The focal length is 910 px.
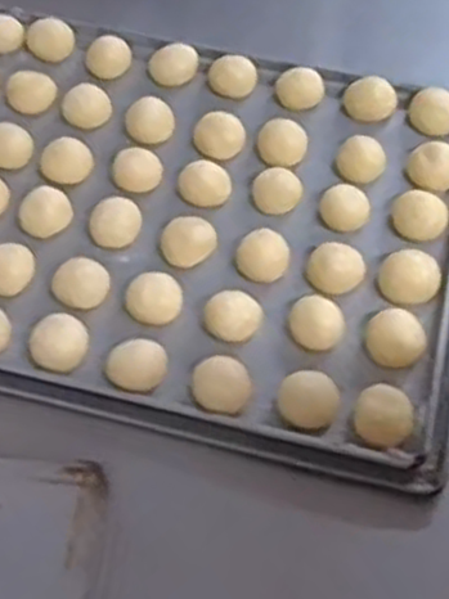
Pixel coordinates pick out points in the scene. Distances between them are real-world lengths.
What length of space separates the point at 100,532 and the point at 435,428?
0.727ft

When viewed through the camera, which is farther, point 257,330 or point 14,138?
point 14,138

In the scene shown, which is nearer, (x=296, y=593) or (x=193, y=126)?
(x=296, y=593)

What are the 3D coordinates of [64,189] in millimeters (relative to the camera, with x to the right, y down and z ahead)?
(-126, -87, 717)

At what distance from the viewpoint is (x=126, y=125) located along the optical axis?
0.731m

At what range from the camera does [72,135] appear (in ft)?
2.404

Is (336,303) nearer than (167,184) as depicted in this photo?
Yes

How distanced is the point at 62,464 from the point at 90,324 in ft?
0.330

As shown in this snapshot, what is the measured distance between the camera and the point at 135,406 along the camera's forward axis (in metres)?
0.618

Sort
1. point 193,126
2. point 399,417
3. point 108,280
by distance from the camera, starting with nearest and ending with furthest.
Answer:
point 399,417 < point 108,280 < point 193,126

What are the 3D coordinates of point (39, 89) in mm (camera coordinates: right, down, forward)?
(-154, -175, 747)

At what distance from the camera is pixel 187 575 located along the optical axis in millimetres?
596

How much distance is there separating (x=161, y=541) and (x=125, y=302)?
0.167m

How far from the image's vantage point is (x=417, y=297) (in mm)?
643

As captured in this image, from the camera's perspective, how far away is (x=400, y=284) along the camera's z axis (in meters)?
0.645

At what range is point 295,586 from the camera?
0.595 meters

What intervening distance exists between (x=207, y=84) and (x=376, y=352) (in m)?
0.274

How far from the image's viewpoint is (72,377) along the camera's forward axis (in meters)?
0.635

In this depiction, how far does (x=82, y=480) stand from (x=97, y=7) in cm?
49.2

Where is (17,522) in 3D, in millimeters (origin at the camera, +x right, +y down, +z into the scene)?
(-129, 138, 597)

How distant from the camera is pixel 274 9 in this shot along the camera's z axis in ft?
2.759

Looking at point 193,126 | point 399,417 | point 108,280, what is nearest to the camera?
point 399,417

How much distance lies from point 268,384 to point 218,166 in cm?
17.8
